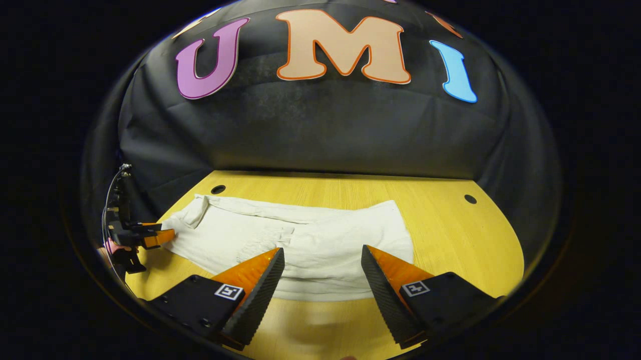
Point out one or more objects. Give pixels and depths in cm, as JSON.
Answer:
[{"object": "yellow wooden table", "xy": [450, 235], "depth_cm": 27.7}, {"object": "cream trousers", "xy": [320, 239], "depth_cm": 28.1}]

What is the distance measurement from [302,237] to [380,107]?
16.39 inches

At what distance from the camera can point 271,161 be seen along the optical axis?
522 mm

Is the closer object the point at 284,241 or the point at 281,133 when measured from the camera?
the point at 284,241

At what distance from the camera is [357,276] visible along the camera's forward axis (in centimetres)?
20.8

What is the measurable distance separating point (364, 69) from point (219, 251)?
0.584m

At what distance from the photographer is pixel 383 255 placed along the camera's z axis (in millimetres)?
123

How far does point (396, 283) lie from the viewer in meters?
0.079

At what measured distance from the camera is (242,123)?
42.1cm

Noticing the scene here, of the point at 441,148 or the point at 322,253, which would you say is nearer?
the point at 322,253

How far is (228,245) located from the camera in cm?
25.7

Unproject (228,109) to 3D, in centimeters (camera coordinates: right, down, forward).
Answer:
(-28.5, -26.0, 38.1)

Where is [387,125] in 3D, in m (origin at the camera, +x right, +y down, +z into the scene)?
(0.189, -0.189, 0.404)

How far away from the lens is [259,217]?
33.8cm

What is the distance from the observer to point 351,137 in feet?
1.445

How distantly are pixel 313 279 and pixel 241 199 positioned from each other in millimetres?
298

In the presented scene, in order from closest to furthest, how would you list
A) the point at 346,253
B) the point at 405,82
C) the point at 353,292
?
the point at 353,292 < the point at 346,253 < the point at 405,82

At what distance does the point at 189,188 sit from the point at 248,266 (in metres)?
0.616
